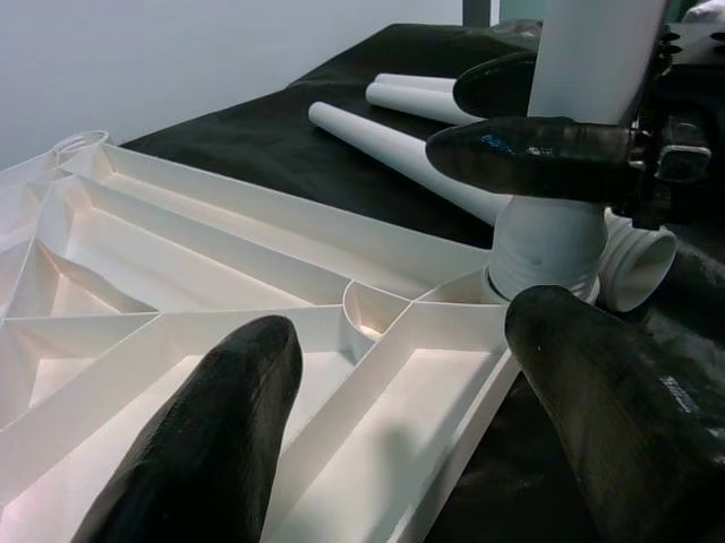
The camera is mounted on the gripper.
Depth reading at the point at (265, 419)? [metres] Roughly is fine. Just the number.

0.08

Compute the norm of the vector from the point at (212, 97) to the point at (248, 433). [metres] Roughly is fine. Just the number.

0.64

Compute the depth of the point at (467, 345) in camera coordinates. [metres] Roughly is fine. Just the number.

0.22

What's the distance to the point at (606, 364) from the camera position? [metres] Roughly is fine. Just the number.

0.07

